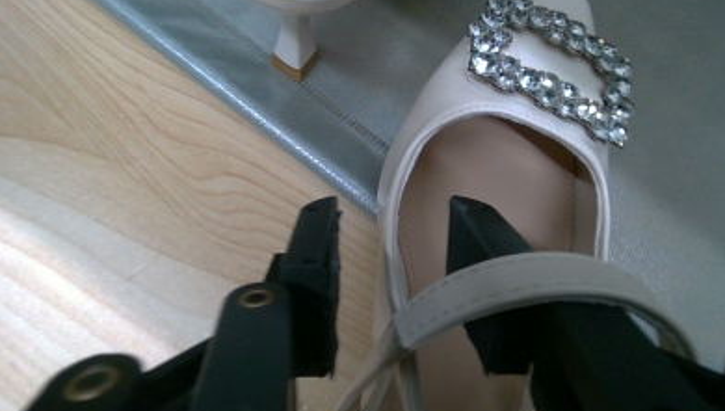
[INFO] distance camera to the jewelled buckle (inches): 5.2
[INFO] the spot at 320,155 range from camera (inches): 6.6
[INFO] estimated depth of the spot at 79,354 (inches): 5.7
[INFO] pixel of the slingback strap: 527,285
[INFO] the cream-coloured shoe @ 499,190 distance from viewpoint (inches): 6.4
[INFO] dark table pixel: Can't see any dark table.
